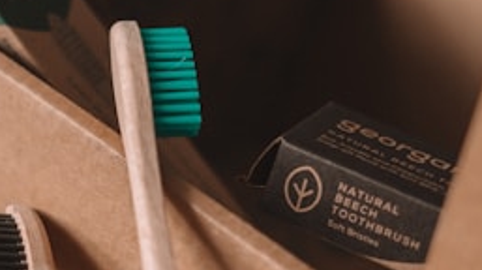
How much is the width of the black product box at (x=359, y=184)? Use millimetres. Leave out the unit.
32
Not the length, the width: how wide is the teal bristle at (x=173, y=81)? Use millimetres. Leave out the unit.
11
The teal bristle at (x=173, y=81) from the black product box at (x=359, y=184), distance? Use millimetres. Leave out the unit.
53
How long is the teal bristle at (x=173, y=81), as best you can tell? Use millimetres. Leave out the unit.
28
